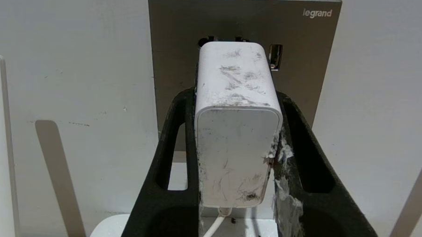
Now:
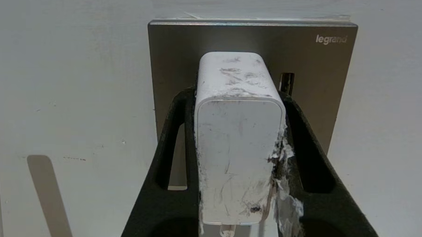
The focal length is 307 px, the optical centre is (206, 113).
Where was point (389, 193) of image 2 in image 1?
[371, 163]
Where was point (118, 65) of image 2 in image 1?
[120, 35]
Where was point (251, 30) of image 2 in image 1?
[243, 3]
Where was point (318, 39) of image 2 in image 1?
[305, 12]
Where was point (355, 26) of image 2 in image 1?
[340, 1]
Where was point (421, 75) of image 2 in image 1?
[402, 49]
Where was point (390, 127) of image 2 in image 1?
[372, 99]
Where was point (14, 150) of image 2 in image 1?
[23, 115]
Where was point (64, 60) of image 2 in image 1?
[70, 29]
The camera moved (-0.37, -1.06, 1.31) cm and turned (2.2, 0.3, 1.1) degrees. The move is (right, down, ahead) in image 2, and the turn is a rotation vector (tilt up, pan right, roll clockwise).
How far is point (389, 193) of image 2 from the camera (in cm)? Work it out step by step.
In image 1: (371, 163)
Lens distortion: small
Without the rotation = (371, 163) rotated by (-2.2, -0.3, -1.1) degrees = (371, 172)
Shift in y = 172 - 193 = -21 px
Pixels from centre = 172 - 113 = 59 px
Depth = (focal length * move down - pixels from centre * move ahead) / shift = (307 * (-1.06) - 59 * 1.31) / (-21) = (-325.42 - 77.29) / (-21) = -402.71 / (-21) = 19.2 cm
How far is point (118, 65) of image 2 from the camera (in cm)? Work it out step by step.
In image 1: (120, 35)
Lens distortion: small
Without the rotation = (120, 35) rotated by (-2.2, -0.3, -1.1) degrees = (118, 49)
Shift in y = 49 - 65 = -16 px
Pixels from centre = 49 - 113 = -64 px
Depth = (focal length * move down - pixels from centre * move ahead) / shift = (307 * (-1.06) - (-64) * 1.31) / (-16) = (-325.42 - (-83.84)) / (-16) = -241.58 / (-16) = 15.1 cm
